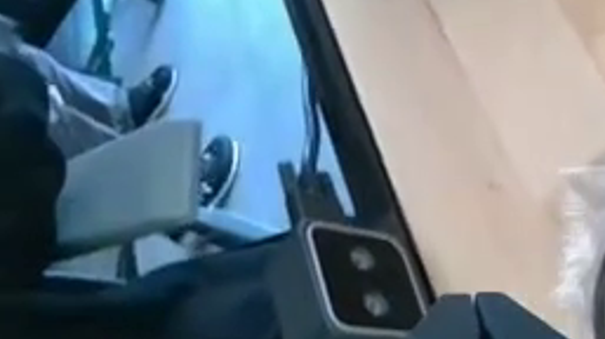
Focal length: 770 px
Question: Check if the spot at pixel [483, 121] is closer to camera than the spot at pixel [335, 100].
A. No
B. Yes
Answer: B

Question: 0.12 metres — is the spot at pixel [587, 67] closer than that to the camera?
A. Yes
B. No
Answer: B

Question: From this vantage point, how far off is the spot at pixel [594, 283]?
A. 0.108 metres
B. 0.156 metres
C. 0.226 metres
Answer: C

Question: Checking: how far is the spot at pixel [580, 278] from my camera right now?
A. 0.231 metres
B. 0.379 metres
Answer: A

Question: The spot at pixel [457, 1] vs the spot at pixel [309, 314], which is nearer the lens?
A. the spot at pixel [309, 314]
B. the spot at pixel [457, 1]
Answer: A

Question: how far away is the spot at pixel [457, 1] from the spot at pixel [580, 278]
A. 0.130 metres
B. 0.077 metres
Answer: A

